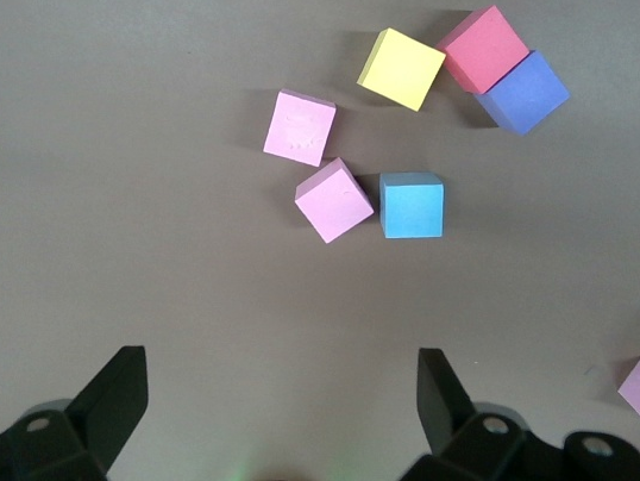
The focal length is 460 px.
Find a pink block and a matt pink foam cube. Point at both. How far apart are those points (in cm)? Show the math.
Pink block: at (332, 200), depth ≈ 49.1 cm
Matt pink foam cube: at (302, 118), depth ≈ 46.7 cm
Difference across the image ≈ 8.9 cm
Depth difference = 49.1 - 46.7 = 2.4 cm
Distance = √(difference across the image² + depth difference²) = √(8.9² + 2.4²) = 9.2 cm
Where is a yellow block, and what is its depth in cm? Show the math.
Pixel: (400, 69)
Edges: (370, 53), (431, 83)
Span in pixels = √((431 - 370)² + (83 - 53)²) = 68 px
Actual span ≈ 6.7 cm
Depth = focal length · actual span / span in pixels = 460 · 6.7 / 68 = 45.3 cm
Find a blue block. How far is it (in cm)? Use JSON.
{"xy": [529, 91], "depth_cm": 45.7}
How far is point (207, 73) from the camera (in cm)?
51.1
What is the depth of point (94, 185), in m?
0.549
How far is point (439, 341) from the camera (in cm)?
60.8
